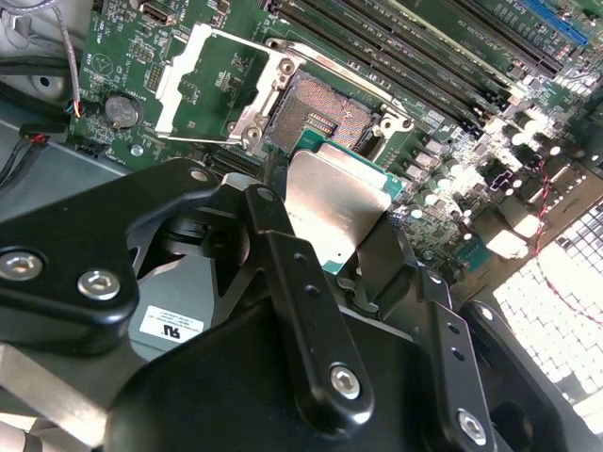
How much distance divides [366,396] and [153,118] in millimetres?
227

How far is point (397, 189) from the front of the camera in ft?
0.477

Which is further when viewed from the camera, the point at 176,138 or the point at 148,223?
the point at 176,138

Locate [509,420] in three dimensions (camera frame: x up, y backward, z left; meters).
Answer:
(-0.049, -0.093, -0.052)

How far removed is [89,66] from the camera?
8.68 inches

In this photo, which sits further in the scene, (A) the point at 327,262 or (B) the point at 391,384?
(A) the point at 327,262

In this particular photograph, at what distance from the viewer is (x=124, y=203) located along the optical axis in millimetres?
81

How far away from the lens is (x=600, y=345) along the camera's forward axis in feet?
0.628

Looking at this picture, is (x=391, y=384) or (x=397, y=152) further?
(x=397, y=152)

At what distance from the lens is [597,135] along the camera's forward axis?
0.232 metres

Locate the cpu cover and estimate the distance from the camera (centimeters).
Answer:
(203,80), 22.4 centimeters

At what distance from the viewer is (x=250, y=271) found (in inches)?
3.64

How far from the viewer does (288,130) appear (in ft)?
0.777

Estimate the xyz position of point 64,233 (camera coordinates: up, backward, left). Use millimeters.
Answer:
(-2, -67, 43)

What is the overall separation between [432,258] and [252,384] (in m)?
0.264

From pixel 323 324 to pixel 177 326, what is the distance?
0.141 metres

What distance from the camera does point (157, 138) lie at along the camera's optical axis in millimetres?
246

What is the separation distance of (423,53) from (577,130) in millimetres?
116
